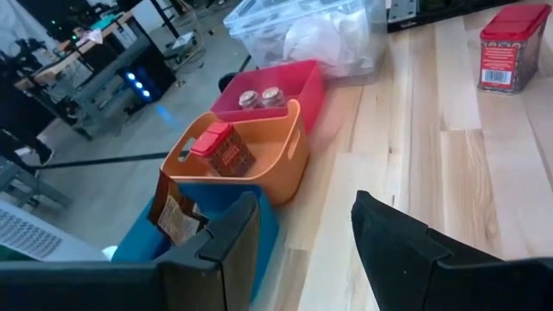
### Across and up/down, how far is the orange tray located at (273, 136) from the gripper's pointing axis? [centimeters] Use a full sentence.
To line the gripper up with the orange tray located at (273, 136) in its own frame, it should move 2.0 centimeters to the left and 7.0 centimeters down.

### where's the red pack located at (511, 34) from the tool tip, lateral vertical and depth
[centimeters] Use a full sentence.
Along the gripper's own axes, the red pack located at (511, 34) is offset from the fingertips by 24.7 centimeters to the right, 7.9 centimeters up and 23.9 centimeters forward.

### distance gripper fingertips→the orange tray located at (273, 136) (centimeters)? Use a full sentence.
The gap between the jaw tips and the orange tray is about 35.8 centimeters.

